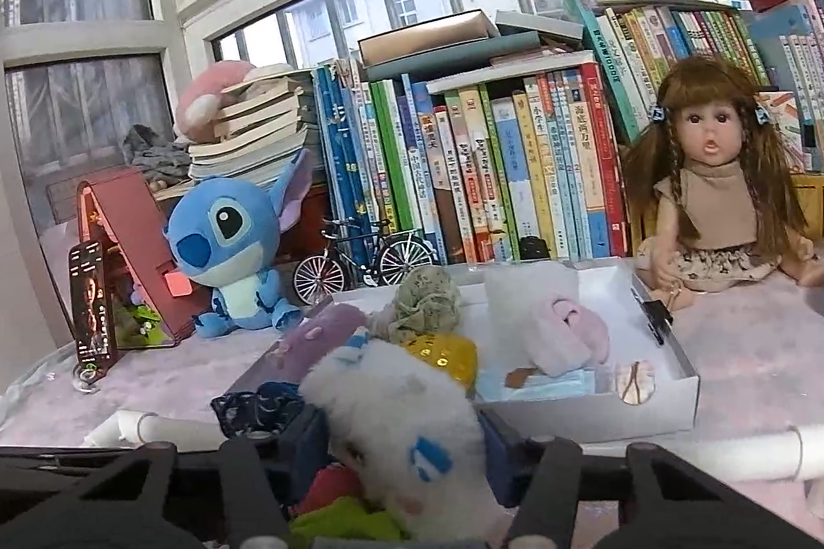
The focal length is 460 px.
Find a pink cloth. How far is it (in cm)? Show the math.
Position in the image: (565, 336)
Opposite edges: (554, 297), (575, 369)
Size in pixels = sqrt((575 - 554)^2 + (369 - 297)^2) = 75 px
True size: about 4.6 cm
Distance = focal length * true size / size in pixels = 460 * 4.6 / 75 = 28.2 cm
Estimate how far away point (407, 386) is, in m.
0.135
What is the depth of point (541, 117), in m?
0.498
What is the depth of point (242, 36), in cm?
85.5
